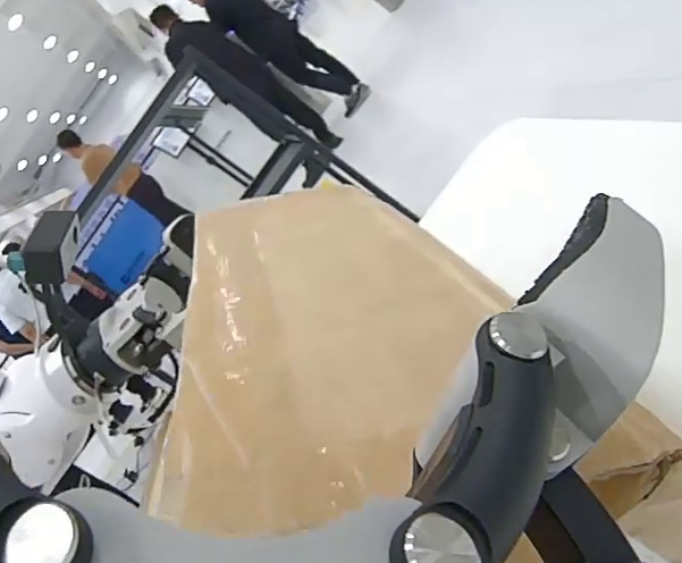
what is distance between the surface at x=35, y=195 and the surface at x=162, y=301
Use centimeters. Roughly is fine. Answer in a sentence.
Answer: My estimate is 643cm.
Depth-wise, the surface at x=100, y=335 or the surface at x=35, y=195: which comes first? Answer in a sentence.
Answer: The surface at x=100, y=335 is closer to the camera.
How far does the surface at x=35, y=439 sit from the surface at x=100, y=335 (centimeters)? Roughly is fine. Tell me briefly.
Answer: Roughly 10cm.
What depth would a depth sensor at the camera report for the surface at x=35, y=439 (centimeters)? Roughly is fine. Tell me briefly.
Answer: Somewhere near 44cm.
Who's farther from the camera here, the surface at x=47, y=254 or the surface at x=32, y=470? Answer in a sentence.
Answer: The surface at x=32, y=470 is the more distant one.
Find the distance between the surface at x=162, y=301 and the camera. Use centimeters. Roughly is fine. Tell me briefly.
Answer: Estimated at 43cm.
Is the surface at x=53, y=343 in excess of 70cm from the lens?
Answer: No.
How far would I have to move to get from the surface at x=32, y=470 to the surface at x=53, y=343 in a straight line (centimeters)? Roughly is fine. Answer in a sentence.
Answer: The distance is about 10cm.
